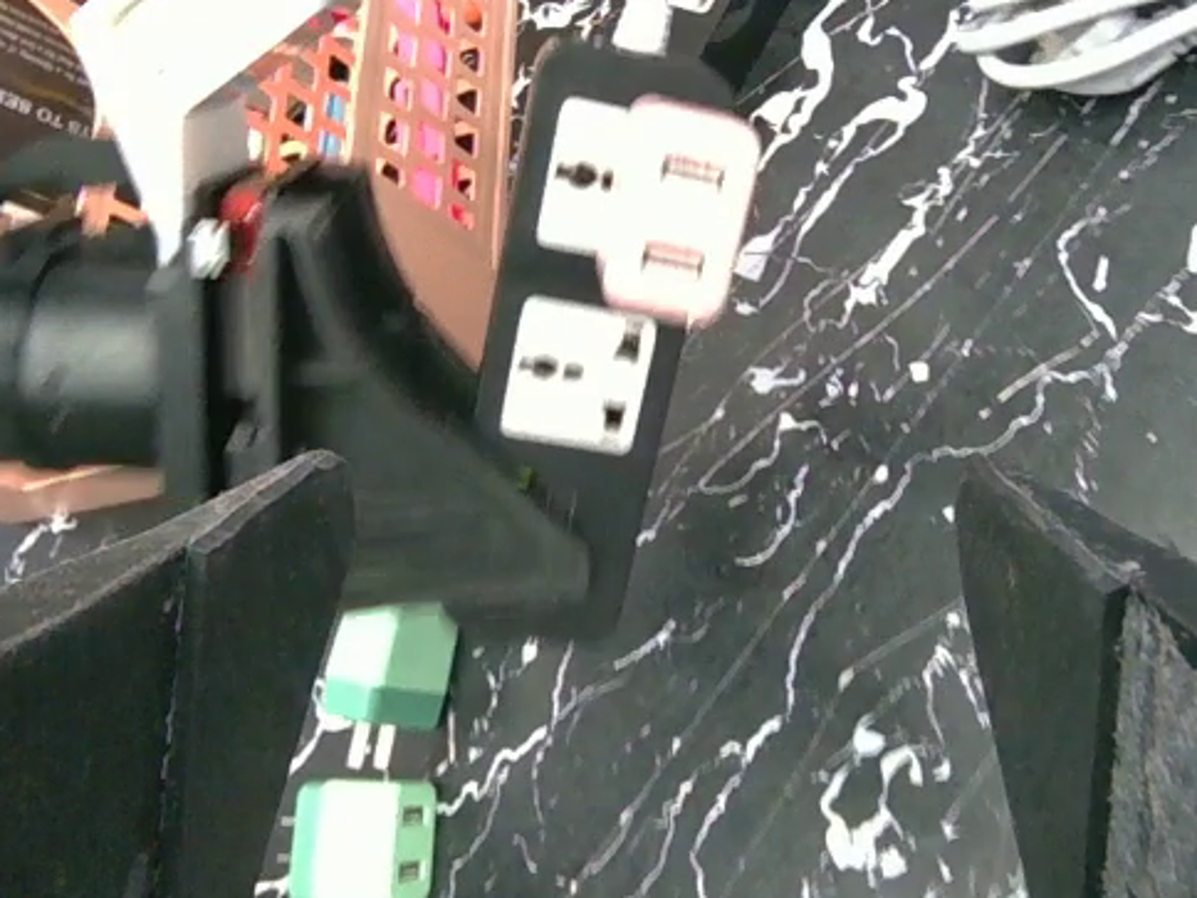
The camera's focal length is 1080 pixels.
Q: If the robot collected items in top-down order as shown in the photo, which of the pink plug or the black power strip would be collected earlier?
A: The pink plug.
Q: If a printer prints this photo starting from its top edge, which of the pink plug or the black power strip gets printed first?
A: The pink plug.
